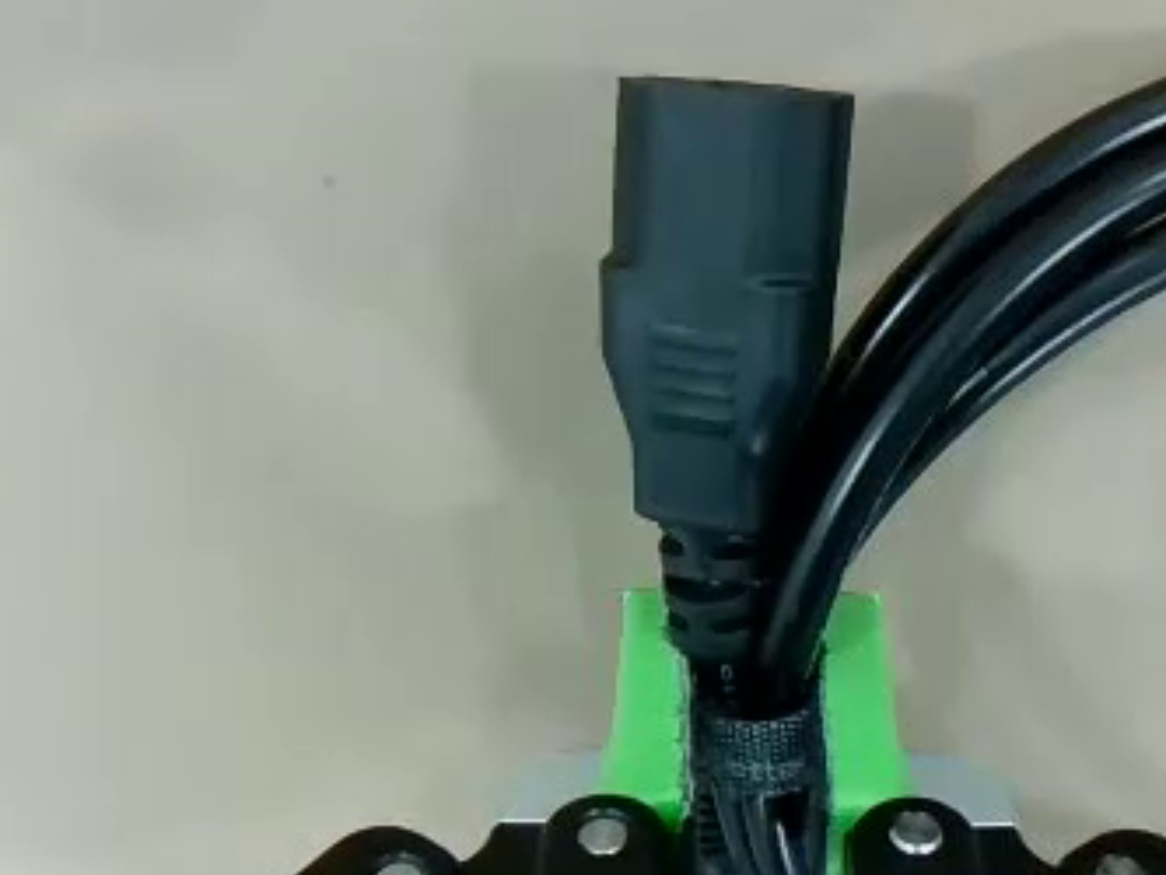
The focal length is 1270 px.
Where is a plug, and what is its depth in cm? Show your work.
Pixel: (730, 302)
Edges: (605, 358), (821, 380)
Size in the image = √((821 - 605)² + (380 - 358)²) = 217 px
Actual size ≈ 2.1 cm
Distance from the camera = focal length × actual size / size in the image = 1270 × 2.1 / 217 = 12.3 cm
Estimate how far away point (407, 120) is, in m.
0.157
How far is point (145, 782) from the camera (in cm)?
21.4
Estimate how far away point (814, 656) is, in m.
0.137
